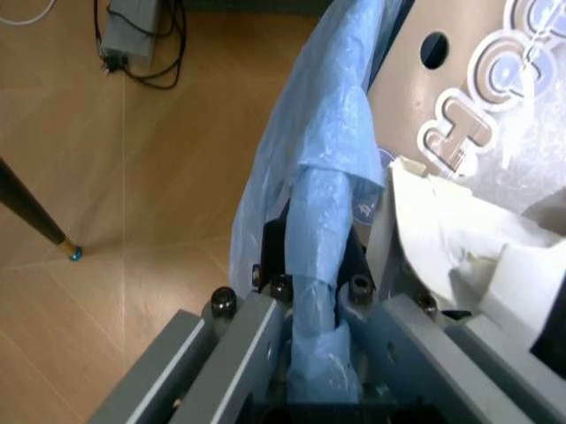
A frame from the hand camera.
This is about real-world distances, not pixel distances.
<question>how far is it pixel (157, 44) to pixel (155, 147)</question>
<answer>~27 cm</answer>
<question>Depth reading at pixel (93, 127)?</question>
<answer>~82 cm</answer>
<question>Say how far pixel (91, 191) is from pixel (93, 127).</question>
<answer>~14 cm</answer>
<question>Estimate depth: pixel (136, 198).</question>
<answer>~80 cm</answer>
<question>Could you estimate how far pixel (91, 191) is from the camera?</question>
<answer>~78 cm</answer>
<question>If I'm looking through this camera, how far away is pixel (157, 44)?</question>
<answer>~90 cm</answer>
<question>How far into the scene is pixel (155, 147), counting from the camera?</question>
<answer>~84 cm</answer>
